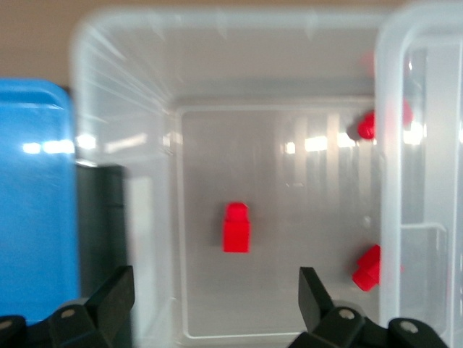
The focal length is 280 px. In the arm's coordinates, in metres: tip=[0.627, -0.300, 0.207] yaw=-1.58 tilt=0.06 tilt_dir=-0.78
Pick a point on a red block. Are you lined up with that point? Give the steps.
Red block: at (236, 227)
Spot straight below the gripper: (219, 217)
Error right in the picture ≈ 0.020 m
Error up in the picture ≈ -0.005 m
Picture right, in the arm's axes = (cos(yaw), sin(yaw)) = (cos(-1.58), sin(-1.58)) = (-0.009, -1.000)
Picture up, in the arm's axes = (-sin(yaw), cos(yaw)) = (1.000, -0.009)
Move = error right * picture right + error up * picture up = 0.020 * (-0.009, -1.000) + (-0.005) * (1.000, -0.009) = (-0.005, -0.020) m
Target = tip + move = (0.627, -0.300) + (-0.005, -0.020) = (0.622, -0.320) m
Length of the move = sqrt((-0.005)^2 + (-0.020)^2) = 0.021 m
Lined up (within 0.02 m)? 0.021 >= 0.02, so no
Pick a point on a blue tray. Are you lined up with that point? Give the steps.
Blue tray: at (32, 203)
Spot straight below the gripper: (219, 217)
Error right in the picture ≈ -0.241 m
Error up in the picture ≈ 0.024 m
Picture right, in the arm's axes = (cos(yaw), sin(yaw)) = (cos(-1.58), sin(-1.58)) = (-0.009, -1.000)
Picture up, in the arm's axes = (-sin(yaw), cos(yaw)) = (1.000, -0.009)
Move = error right * picture right + error up * picture up = -0.241 * (-0.009, -1.000) + 0.024 * (1.000, -0.009) = (0.026, 0.241) m
Target = tip + move = (0.627, -0.300) + (0.026, 0.241) = (0.653, -0.059) m
Length of the move = sqrt(0.026^2 + 0.241^2) = 0.242 m
Lined up (within 0.02 m)? 0.242 >= 0.02, so no
